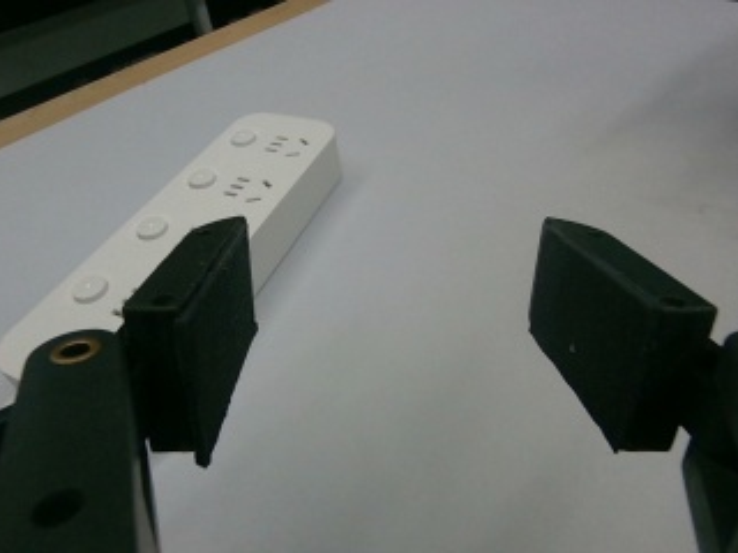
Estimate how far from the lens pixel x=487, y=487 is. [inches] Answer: 6.8
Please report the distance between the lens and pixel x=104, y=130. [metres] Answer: 0.380
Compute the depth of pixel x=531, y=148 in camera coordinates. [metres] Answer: 0.317
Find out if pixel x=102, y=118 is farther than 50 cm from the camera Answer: Nope
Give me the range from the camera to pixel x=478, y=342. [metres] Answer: 0.217
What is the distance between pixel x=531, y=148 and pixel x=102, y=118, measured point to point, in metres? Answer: 0.327
